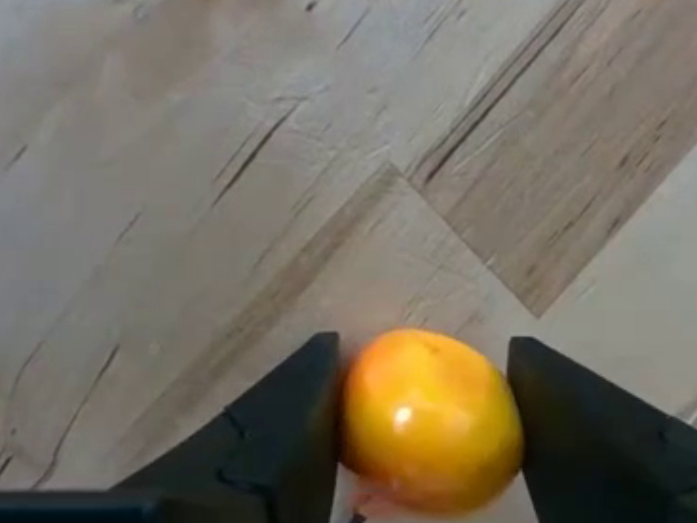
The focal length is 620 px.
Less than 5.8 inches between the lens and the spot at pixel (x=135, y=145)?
Yes
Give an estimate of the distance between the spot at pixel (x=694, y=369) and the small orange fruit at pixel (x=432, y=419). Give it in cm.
7.7
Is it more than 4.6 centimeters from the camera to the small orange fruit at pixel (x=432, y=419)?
Yes
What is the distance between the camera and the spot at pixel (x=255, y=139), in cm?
10.4
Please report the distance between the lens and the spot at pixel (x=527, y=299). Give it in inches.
4.7
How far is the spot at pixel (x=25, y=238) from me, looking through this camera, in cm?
9.9
